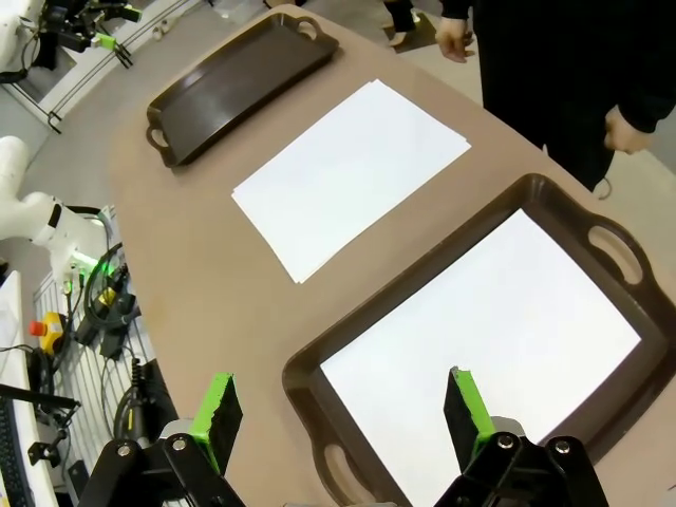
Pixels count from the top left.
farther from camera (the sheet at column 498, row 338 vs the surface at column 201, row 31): The surface at column 201, row 31.
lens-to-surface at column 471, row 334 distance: 38 cm.
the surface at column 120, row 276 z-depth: 76 cm.
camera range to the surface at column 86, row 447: 63 cm.
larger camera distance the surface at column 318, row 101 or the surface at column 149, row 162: The surface at column 149, row 162.
